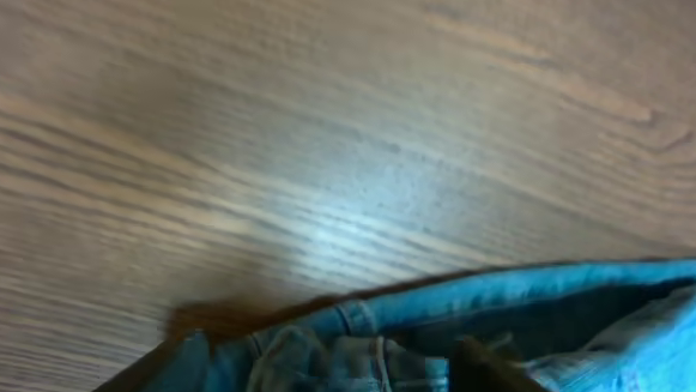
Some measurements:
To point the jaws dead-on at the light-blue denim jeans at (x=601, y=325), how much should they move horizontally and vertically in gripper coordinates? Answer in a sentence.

In the gripper's frame, pointing the fingers straight at the light-blue denim jeans at (x=601, y=325) calls for a shift of 16.7 centimeters to the right and 9.4 centimeters down.

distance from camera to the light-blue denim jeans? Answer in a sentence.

The z-distance from the camera to the light-blue denim jeans is 23.6 centimeters.

